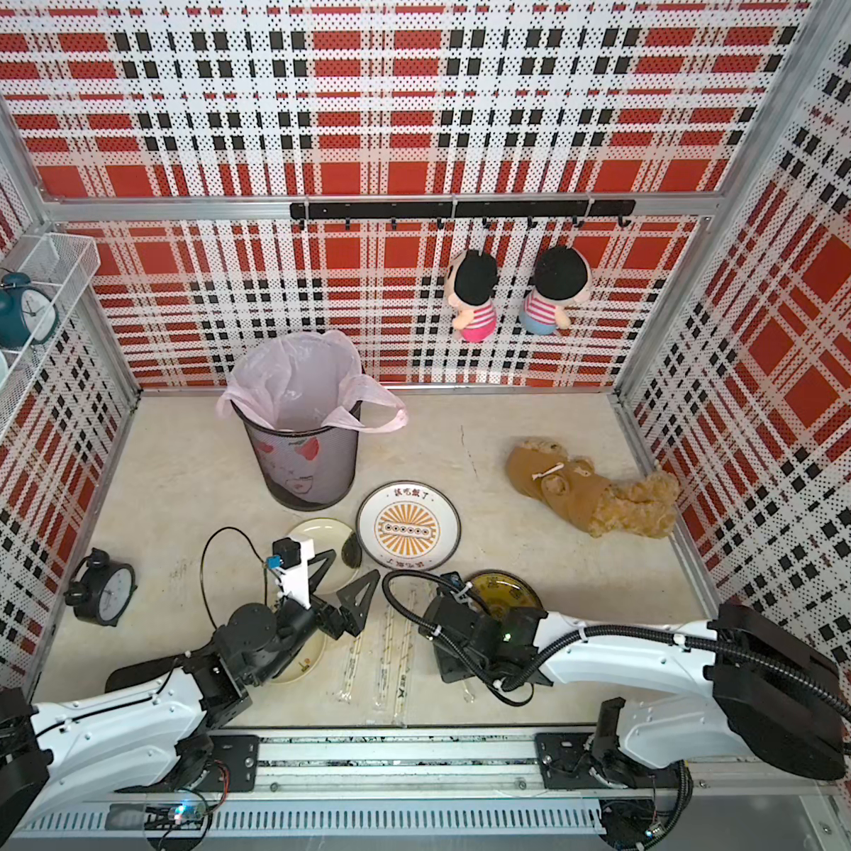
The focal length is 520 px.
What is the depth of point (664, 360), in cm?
113.3
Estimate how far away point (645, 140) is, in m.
0.851
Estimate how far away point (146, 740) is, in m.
0.545
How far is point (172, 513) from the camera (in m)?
1.037
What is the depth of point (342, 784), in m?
0.743
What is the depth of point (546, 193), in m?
0.921
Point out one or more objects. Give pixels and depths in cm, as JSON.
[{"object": "wrapped disposable chopsticks", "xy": [405, 658], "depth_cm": 84.8}, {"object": "blue striped hanging doll", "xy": [562, 275], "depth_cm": 93.4}, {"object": "teal alarm clock", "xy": [18, 315], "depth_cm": 72.4}, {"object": "pink striped hanging doll", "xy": [470, 288], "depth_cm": 97.1}, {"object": "brown teddy bear plush", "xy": [645, 505], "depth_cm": 90.2}, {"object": "black alarm clock", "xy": [101, 591], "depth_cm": 82.7}]
